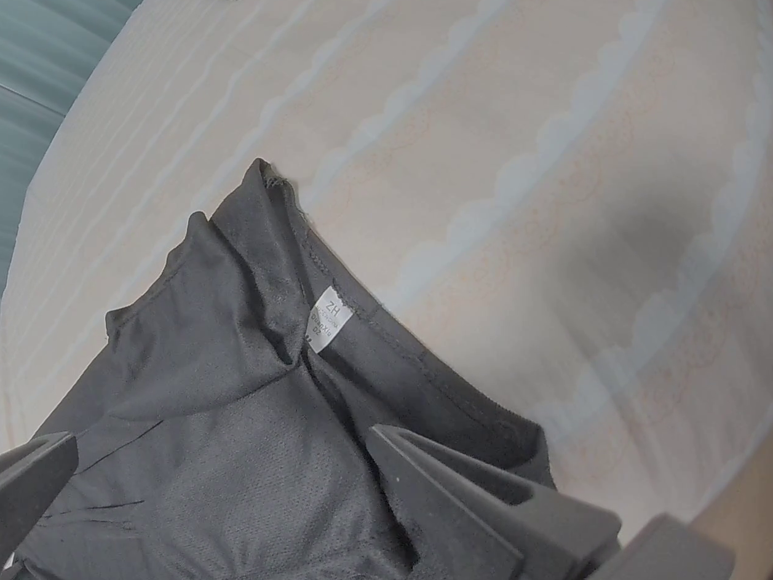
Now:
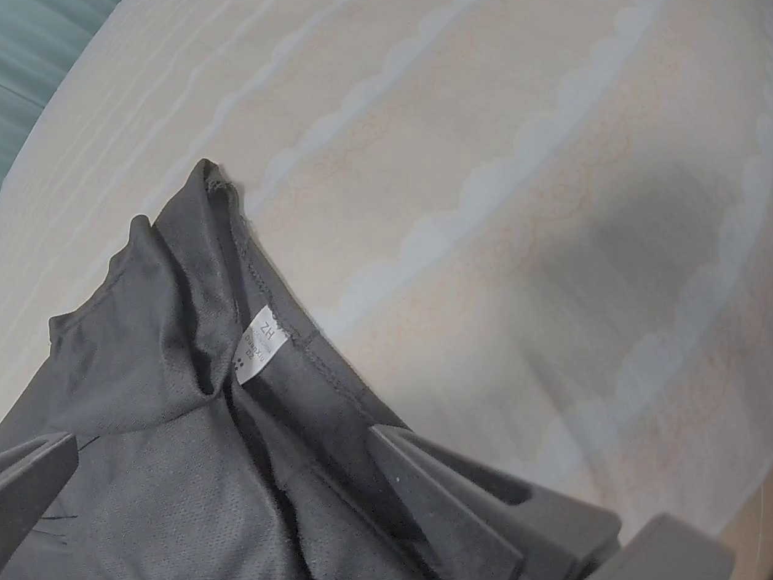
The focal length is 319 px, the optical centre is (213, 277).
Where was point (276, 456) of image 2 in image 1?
[353, 414]
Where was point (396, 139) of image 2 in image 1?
[436, 138]
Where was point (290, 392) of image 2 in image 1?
[360, 360]
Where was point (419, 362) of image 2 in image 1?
[469, 325]
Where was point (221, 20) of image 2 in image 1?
[253, 26]
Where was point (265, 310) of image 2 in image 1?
[329, 291]
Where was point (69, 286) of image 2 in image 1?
[118, 283]
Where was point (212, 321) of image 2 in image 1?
[279, 303]
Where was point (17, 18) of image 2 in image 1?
[34, 28]
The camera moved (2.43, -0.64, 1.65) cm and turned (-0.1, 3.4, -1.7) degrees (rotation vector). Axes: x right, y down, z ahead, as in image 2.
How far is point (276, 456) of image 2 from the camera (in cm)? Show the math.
Match in image 1: (353, 414)
Lens distortion: too large to triangulate
Depth ≈ 9.8 cm
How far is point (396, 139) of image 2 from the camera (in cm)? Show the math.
Match in image 1: (436, 138)
Lens distortion: too large to triangulate
Depth ≈ 11.4 cm
